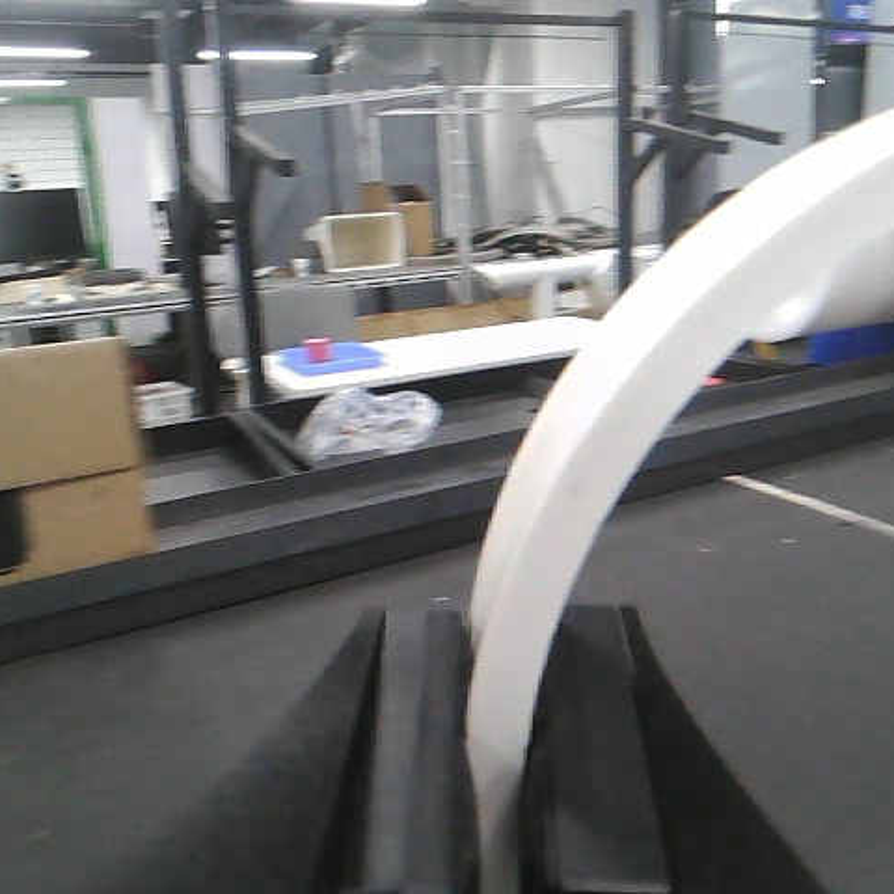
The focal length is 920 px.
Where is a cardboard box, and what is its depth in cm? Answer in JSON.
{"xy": [25, 455], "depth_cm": 84.7}
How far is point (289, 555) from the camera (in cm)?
95.3
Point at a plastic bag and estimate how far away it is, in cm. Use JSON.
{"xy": [356, 419], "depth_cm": 167.8}
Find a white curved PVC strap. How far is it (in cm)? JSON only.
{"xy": [770, 243], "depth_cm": 10.0}
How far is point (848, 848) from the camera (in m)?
0.561
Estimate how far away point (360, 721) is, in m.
0.096
